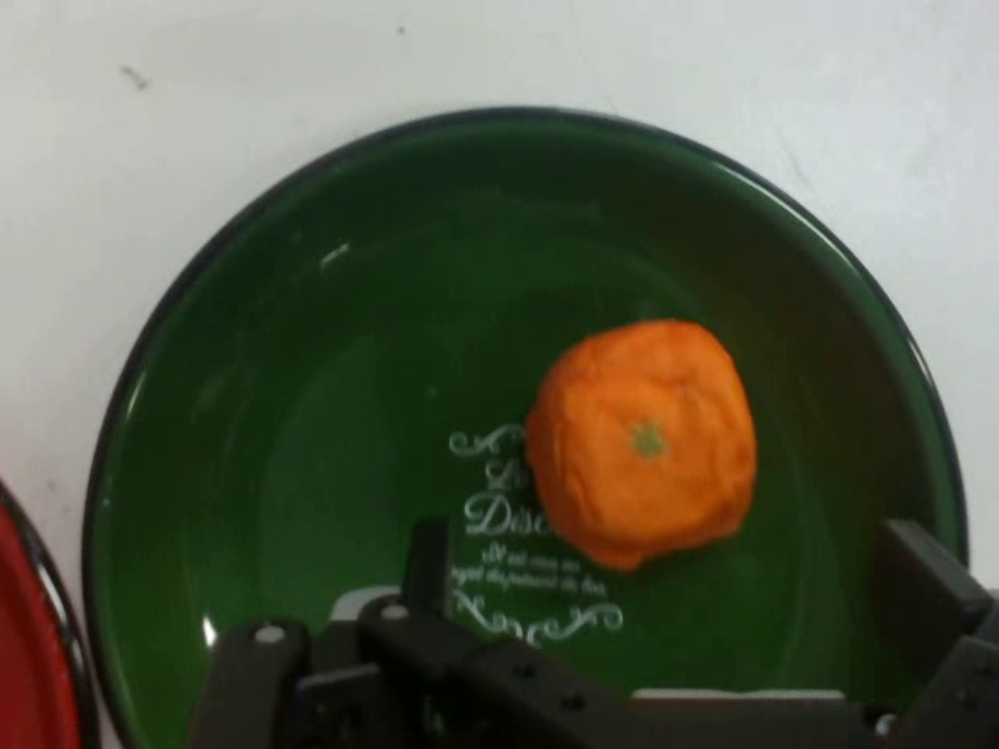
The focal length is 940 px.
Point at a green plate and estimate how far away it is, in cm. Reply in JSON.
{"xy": [312, 420], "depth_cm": 27.1}
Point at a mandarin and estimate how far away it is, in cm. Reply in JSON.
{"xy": [645, 443], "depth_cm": 23.1}
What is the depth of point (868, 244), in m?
0.279
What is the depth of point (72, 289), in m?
0.284
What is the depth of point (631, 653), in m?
0.262
